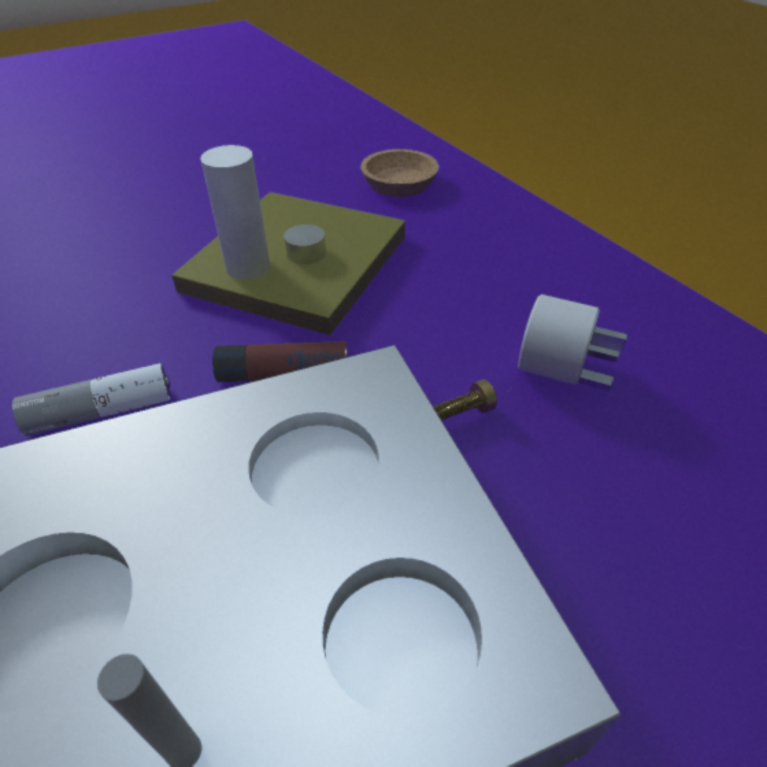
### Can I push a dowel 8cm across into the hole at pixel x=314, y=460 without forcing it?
nope

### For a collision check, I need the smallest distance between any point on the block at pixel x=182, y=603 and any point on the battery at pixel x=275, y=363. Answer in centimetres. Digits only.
2

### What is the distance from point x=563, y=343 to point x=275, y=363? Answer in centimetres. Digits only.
14

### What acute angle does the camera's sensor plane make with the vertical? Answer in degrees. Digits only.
45

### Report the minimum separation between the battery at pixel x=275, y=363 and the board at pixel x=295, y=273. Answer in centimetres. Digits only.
2

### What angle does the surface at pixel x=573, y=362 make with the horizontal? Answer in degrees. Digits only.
85

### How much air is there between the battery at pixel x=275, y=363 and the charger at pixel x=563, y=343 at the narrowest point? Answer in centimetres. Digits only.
8

